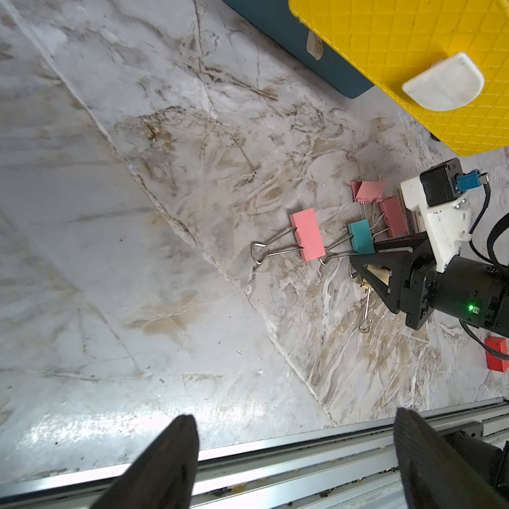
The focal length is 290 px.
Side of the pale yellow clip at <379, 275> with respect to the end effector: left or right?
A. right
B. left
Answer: A. right
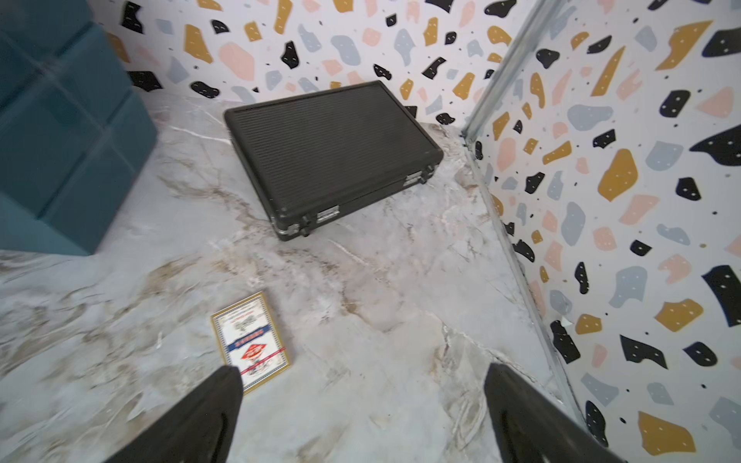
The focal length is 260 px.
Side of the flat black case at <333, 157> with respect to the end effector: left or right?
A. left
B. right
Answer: A. left
